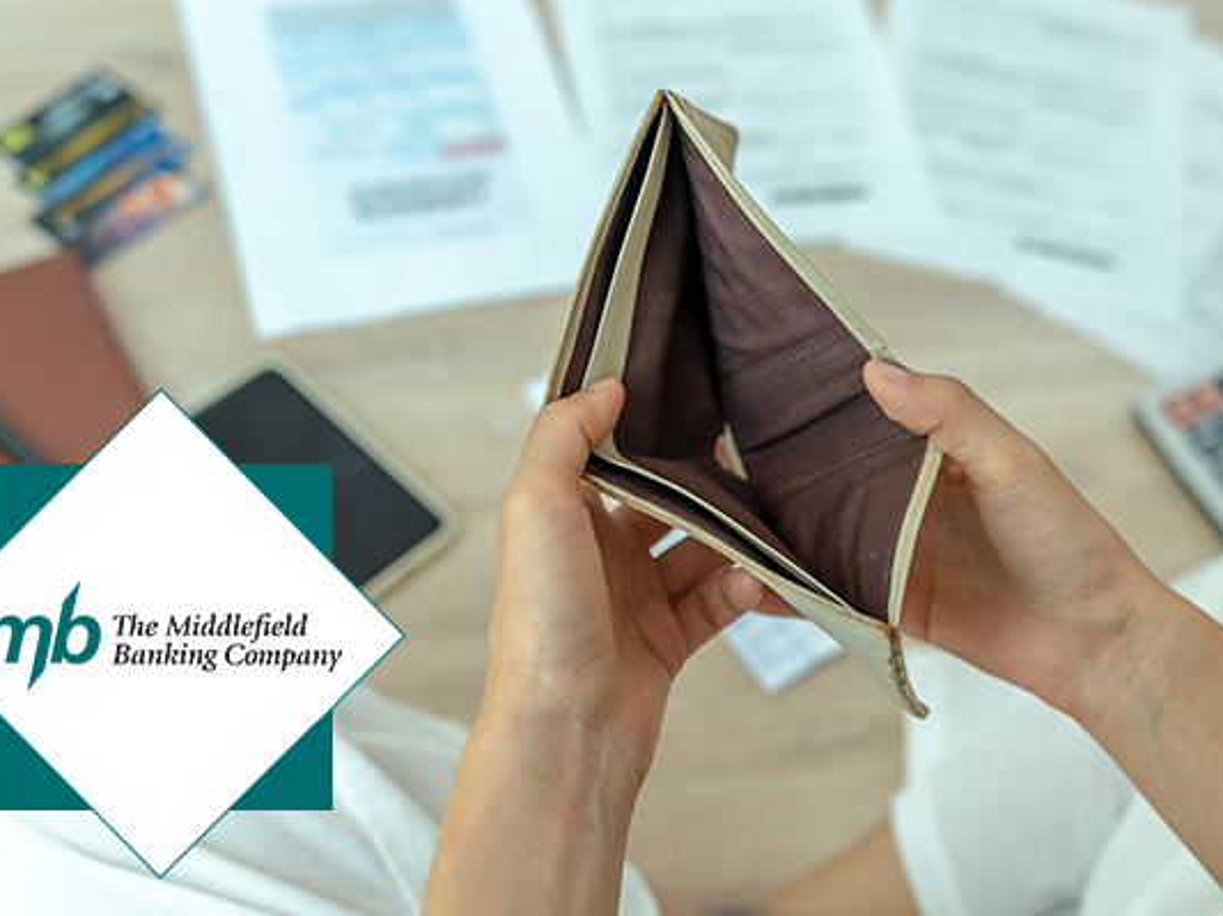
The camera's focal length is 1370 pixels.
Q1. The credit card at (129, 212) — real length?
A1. 75 millimetres.

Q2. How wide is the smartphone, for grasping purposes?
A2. 61 millimetres.

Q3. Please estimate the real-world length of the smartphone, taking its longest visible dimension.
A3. 123 millimetres.

